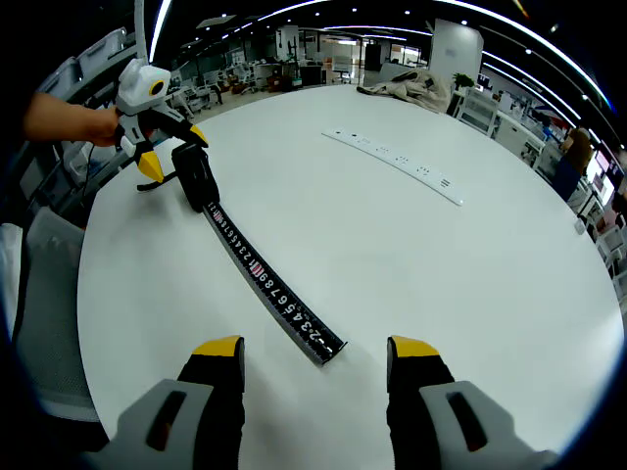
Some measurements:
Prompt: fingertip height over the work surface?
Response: approximately 36 mm

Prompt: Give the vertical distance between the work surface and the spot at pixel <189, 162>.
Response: approximately 70 mm

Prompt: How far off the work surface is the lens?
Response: approximately 173 mm

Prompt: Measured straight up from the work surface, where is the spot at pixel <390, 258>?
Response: approximately 0 mm

